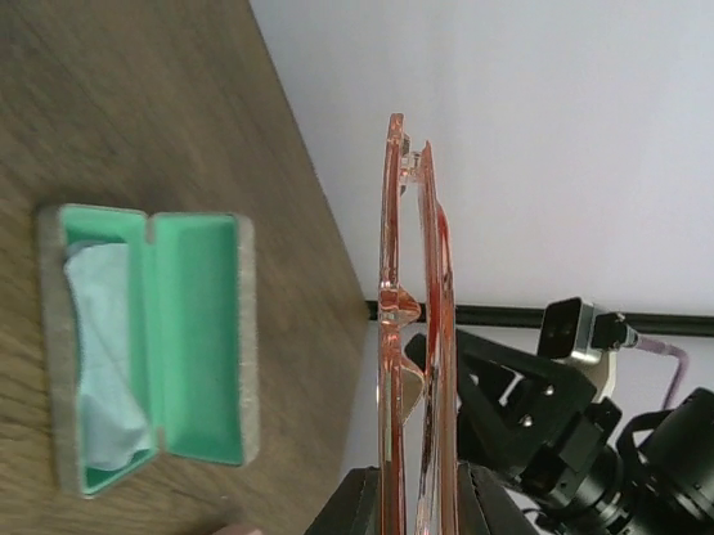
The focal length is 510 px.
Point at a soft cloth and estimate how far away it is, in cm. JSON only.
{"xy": [112, 418], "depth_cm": 28.8}
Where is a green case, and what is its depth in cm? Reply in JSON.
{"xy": [193, 327], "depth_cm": 31.6}
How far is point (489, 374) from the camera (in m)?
0.31
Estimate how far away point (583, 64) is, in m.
0.50
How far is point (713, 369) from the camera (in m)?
0.85
